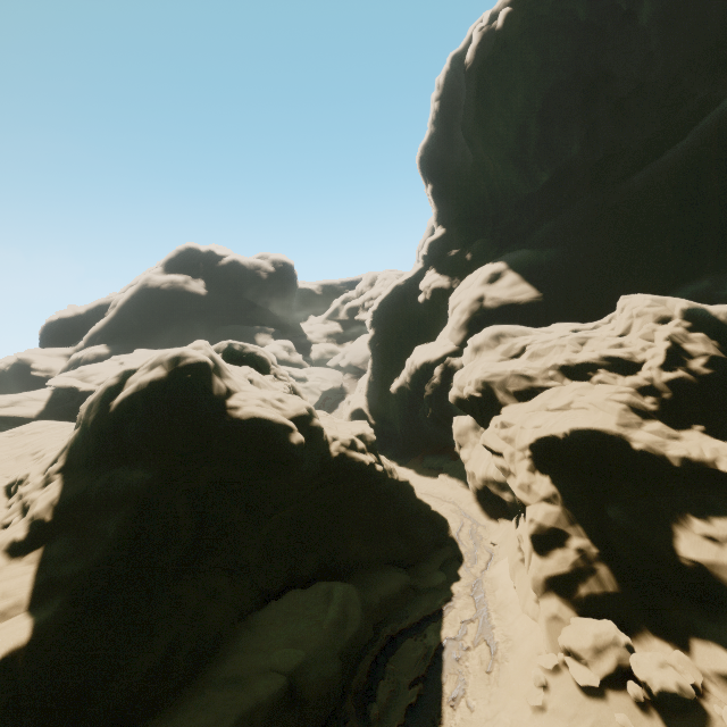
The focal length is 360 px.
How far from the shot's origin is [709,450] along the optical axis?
39.0ft

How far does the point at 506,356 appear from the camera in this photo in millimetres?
20062

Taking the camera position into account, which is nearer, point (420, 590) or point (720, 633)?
point (720, 633)

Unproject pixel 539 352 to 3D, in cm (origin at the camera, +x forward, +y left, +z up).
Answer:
(1856, -896, 55)

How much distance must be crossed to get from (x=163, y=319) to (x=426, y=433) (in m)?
66.3

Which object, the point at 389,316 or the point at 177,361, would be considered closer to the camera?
the point at 177,361

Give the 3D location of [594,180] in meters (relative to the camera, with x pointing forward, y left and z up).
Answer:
(32.41, -20.61, 16.36)

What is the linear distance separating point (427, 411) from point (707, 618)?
23.3 metres

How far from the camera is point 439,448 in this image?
120ft

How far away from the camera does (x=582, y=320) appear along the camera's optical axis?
2602cm

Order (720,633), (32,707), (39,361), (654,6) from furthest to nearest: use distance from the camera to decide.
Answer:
1. (39,361)
2. (654,6)
3. (720,633)
4. (32,707)

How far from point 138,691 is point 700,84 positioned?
160 feet

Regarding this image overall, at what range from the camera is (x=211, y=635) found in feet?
35.0

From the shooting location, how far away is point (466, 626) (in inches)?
523

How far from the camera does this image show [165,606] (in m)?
10.4

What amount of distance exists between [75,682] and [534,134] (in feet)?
150

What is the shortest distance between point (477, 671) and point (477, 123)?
42139 millimetres

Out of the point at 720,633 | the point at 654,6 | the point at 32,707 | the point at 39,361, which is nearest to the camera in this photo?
the point at 32,707

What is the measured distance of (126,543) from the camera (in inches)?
383

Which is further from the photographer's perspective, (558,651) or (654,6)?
(654,6)

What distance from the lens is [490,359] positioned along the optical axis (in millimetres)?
20422

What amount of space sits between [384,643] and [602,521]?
8.65 m

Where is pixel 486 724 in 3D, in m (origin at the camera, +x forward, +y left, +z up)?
(9.77, -3.31, -9.69)
